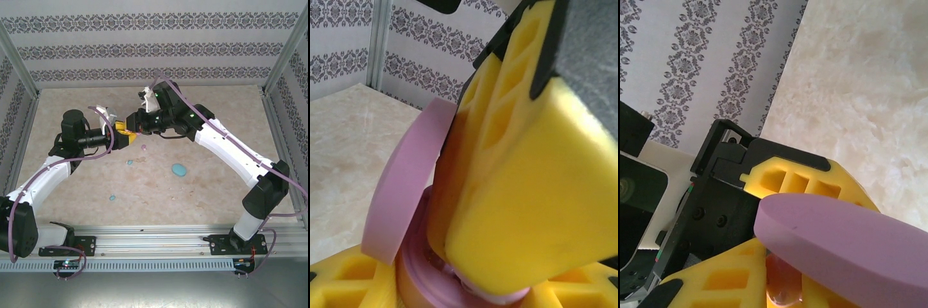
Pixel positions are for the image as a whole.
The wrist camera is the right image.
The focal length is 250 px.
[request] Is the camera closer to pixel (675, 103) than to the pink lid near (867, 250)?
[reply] No.
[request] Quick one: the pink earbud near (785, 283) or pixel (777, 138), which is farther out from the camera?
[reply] pixel (777, 138)
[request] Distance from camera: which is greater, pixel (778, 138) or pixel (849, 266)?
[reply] pixel (778, 138)
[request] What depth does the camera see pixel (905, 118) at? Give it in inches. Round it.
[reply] 14
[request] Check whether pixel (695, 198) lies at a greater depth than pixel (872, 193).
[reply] No.
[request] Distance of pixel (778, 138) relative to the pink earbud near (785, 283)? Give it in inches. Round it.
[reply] 20
